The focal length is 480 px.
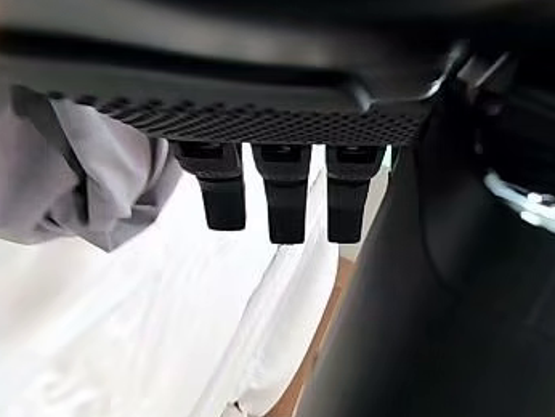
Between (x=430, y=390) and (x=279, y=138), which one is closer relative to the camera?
(x=430, y=390)

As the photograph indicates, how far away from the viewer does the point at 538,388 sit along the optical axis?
0.061m

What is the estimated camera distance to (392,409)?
0.222 feet

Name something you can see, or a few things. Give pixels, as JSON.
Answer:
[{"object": "grey garment", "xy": [10, 170]}]

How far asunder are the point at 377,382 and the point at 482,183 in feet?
0.107

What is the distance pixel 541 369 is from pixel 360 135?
0.048 metres

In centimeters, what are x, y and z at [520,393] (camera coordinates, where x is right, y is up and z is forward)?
(3.3, -2.5, 6.2)

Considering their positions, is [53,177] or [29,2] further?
[53,177]

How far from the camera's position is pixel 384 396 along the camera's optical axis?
0.069m

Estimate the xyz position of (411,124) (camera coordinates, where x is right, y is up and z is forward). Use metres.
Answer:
(0.023, 0.014, 0.080)

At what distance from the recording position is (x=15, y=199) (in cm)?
25.9

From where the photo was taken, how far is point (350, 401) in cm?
7.3

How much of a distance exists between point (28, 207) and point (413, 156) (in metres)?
0.241

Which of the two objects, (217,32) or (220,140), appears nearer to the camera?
(217,32)

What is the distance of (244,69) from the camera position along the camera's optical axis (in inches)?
2.61

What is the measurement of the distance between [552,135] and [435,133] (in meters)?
0.016

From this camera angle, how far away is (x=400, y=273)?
7.2 centimetres

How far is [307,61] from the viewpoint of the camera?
6.5 cm
